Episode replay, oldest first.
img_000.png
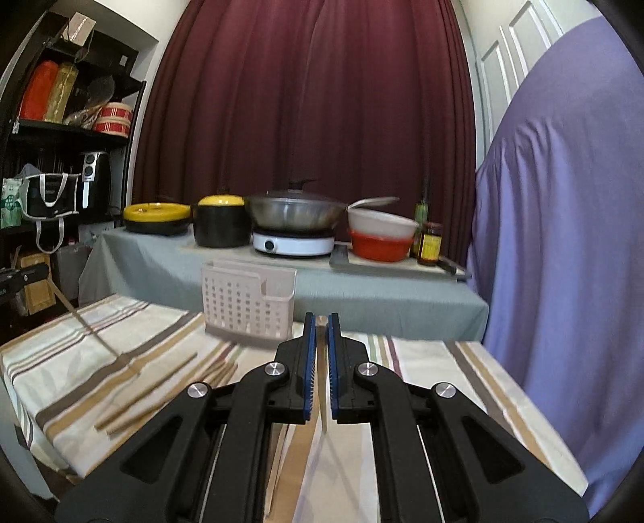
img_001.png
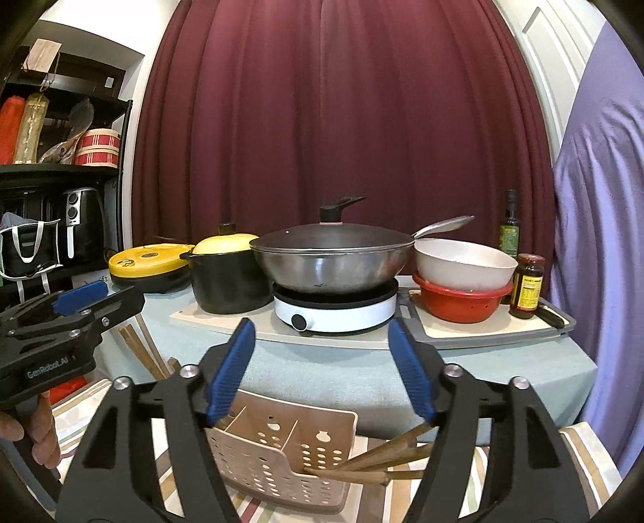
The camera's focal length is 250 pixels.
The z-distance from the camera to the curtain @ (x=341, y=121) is 29.1 in.
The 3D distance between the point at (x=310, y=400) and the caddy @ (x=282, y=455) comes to 7.1 in.
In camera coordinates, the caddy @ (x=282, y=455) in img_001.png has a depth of 6.2 in.
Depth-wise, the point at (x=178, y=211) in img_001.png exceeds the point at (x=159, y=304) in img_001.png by 16.7 in.
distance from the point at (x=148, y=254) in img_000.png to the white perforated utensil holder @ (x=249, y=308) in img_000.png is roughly 19.4 in
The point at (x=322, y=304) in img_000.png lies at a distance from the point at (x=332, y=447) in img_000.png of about 14.6 in.
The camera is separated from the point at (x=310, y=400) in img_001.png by 13.0 in.
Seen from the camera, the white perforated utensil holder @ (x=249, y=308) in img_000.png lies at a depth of 17.1 in.
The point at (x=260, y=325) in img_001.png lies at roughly 19.2 in from the camera.
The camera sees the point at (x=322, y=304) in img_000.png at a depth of 23.0 in.
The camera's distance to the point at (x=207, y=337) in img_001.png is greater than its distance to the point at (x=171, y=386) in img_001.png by 15.1 in.
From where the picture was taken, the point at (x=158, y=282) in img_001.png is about 22.8 in away.
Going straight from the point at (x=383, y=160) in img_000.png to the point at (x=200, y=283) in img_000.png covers 34.6 in.
